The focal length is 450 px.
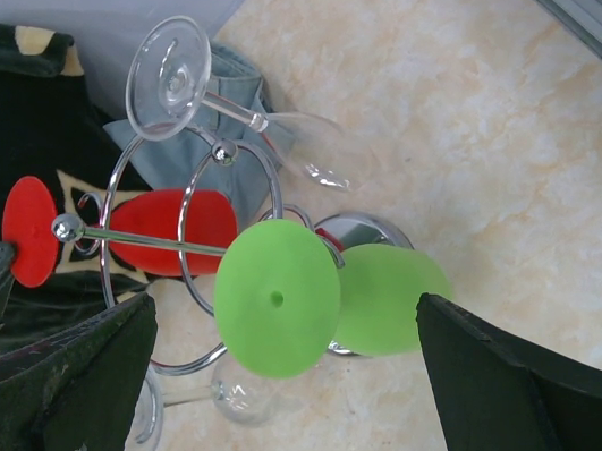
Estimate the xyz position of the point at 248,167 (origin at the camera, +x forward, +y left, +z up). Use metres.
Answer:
(0.511, 0.060, 0.066)

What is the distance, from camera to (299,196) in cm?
51.1

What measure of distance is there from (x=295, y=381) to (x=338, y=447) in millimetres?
79

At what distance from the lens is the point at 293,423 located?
47.0 centimetres

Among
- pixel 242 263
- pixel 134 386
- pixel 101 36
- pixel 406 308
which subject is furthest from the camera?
pixel 101 36

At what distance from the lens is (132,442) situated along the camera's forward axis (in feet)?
0.839

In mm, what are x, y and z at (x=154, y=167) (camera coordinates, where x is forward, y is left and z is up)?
(552, 181, 72)

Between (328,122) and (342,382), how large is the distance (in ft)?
0.842

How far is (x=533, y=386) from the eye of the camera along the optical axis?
7.9 cm

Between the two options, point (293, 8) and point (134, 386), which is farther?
point (293, 8)

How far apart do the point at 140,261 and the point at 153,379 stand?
0.142 meters

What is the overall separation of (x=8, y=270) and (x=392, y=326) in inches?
10.64

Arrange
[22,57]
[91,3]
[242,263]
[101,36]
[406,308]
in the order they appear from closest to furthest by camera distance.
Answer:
[242,263] → [406,308] → [22,57] → [91,3] → [101,36]

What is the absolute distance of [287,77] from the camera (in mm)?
549

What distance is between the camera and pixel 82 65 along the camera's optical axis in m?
0.601

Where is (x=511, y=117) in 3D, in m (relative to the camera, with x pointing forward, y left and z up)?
(0.396, -0.187, 0.096)

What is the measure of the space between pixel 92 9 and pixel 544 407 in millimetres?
636

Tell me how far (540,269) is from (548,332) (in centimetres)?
5.2

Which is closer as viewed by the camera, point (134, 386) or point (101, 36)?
point (134, 386)

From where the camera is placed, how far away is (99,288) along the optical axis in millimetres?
559

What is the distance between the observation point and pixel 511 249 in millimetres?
378

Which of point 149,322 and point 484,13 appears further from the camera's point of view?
point 484,13

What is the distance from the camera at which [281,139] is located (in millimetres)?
339
